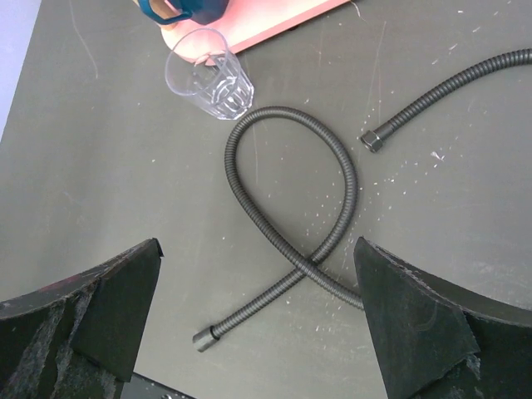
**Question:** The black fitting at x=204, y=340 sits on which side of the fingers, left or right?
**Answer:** My answer: left.

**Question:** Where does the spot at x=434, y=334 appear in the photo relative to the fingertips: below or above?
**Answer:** The spot at x=434, y=334 appears below the fingertips in the photo.

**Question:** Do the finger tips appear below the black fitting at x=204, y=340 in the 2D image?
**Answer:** No.

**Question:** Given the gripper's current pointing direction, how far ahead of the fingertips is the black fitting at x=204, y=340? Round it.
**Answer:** The black fitting at x=204, y=340: 0.04 meters.

